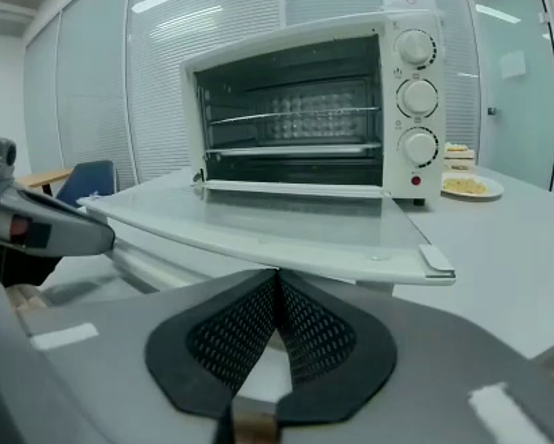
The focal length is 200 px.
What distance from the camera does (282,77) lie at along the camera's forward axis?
0.362 meters

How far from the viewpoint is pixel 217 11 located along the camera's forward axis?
27.07 inches

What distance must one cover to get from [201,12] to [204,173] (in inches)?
43.86

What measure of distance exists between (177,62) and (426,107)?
1.266 m

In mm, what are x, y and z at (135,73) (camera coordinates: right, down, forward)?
(-932, -888, 912)

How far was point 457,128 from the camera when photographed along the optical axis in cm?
77.1

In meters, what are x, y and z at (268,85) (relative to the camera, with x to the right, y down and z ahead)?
(-0.021, -0.325, 0.415)

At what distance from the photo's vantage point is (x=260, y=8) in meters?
0.660

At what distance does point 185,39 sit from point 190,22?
0.109 m

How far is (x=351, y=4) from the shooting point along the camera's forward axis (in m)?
0.587

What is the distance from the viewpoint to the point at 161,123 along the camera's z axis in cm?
103.8

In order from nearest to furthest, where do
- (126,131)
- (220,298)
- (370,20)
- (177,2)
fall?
(220,298) < (370,20) < (177,2) < (126,131)

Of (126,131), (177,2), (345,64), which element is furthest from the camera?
(126,131)

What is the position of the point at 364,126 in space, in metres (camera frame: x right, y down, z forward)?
(0.209, -0.217, 0.414)

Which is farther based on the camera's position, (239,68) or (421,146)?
(239,68)

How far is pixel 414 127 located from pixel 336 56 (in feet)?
0.576

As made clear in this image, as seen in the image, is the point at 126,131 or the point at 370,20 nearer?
the point at 370,20

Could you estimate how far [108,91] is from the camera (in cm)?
98.8

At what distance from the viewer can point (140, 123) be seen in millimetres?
1060

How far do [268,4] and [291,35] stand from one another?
0.935 m

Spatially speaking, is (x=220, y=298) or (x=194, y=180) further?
(x=194, y=180)

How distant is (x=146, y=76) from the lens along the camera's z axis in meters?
0.913

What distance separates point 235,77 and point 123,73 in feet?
4.154
